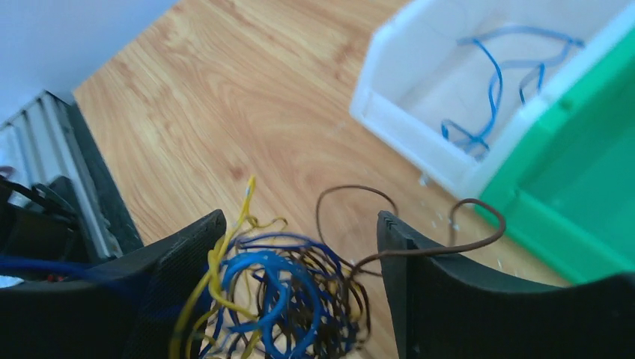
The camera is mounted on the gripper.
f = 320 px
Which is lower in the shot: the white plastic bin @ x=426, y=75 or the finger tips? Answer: The finger tips are lower in the shot.
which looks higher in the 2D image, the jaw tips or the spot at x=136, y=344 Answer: The jaw tips are higher in the 2D image.
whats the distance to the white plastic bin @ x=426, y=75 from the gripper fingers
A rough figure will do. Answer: About 21 cm straight-line.
